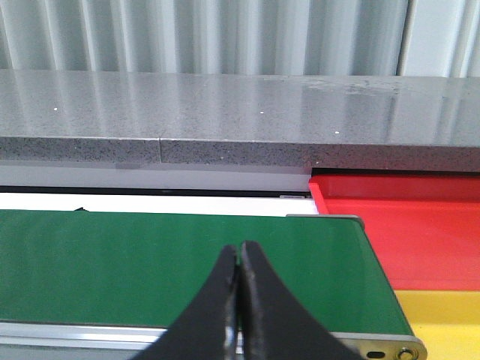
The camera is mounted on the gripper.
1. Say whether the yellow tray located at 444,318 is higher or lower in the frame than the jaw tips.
lower
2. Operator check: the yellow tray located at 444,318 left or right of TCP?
right
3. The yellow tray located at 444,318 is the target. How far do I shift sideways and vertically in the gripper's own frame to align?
right 18.1 centimetres and down 17.0 centimetres
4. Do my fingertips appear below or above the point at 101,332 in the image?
above
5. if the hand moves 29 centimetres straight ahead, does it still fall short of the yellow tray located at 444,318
no
